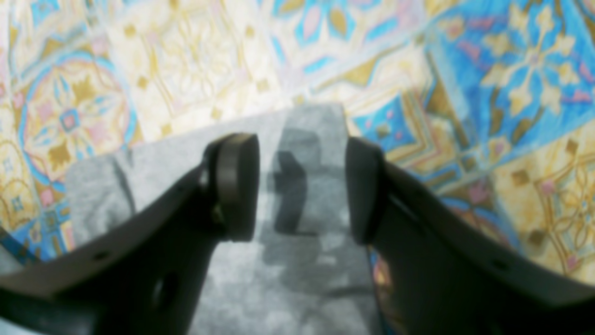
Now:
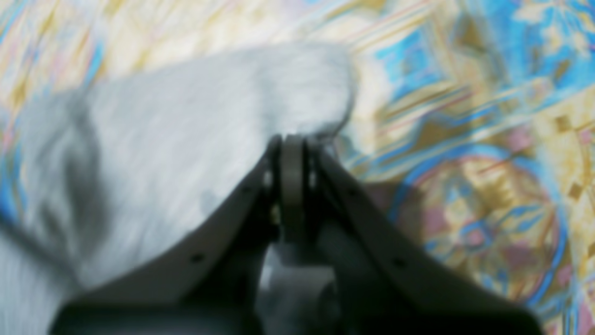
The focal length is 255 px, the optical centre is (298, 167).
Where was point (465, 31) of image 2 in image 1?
[437, 97]
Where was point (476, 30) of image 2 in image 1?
[445, 96]
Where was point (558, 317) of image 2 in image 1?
out of view
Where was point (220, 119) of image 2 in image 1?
hidden
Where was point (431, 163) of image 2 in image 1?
hidden
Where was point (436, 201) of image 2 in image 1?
hidden
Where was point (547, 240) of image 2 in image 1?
hidden
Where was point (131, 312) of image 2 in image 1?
on the gripper
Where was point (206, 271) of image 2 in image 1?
on the gripper
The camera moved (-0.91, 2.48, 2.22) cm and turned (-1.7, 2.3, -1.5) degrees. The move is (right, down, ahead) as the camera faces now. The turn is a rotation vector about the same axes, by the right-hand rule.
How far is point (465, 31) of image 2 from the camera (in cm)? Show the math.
Match in image 1: (437, 97)
Lens distortion: small
Corrected for the turn = (437, 97) rotated by (1.7, -2.3, 1.5) degrees = (427, 94)
Shift in y = 94 - 31 = 63 px
Pixels from centre = 94 - 167 = -73 px
Depth = (focal length × move down - pixels from centre × move ahead) / shift = (255 × 2.48 - (-73) × 2.22) / 63 = (632.4 - (-162.06)) / 63 = 794.46 / 63 = 12.6 cm
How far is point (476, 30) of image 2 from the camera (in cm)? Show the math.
Match in image 1: (445, 96)
Lens distortion: small
Corrected for the turn = (445, 96) rotated by (1.7, -2.3, 1.5) degrees = (435, 93)
Shift in y = 93 - 30 = 63 px
Pixels from centre = 93 - 167 = -74 px
Depth = (focal length × move down - pixels from centre × move ahead) / shift = (255 × 2.48 - (-74) × 2.22) / 63 = (632.4 - (-164.28)) / 63 = 796.68 / 63 = 12.6 cm
